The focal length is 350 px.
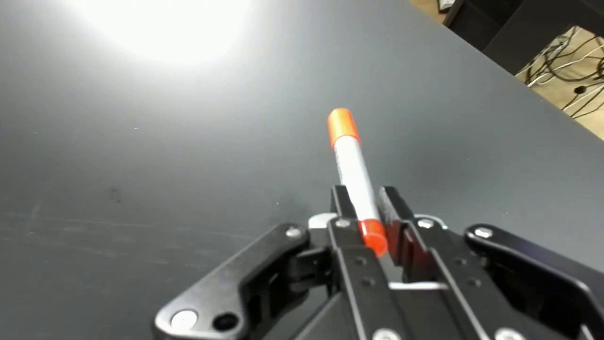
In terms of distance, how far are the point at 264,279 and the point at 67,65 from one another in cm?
45.1

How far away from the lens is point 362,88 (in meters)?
0.411

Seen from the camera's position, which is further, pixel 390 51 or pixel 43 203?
pixel 390 51

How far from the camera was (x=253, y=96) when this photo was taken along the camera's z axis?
0.407m

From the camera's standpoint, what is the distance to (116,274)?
34.4 centimetres

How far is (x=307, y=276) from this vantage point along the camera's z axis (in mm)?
120

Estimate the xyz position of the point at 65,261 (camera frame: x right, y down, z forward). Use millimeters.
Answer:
(-239, 90, 347)

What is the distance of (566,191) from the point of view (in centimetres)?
37.5

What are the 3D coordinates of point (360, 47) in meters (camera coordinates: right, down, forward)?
(0.070, -0.154, 0.428)

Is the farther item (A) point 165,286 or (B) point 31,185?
(B) point 31,185

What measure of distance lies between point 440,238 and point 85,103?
42.8 cm

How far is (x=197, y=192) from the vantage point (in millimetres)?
370

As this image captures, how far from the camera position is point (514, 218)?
0.365 meters

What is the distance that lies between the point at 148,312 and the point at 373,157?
0.278 metres

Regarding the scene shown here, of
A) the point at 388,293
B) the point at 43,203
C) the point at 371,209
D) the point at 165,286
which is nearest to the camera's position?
the point at 388,293

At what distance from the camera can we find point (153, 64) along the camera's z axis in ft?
1.375

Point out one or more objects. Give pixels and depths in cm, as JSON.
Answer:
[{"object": "marker", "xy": [355, 172], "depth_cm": 18.7}]
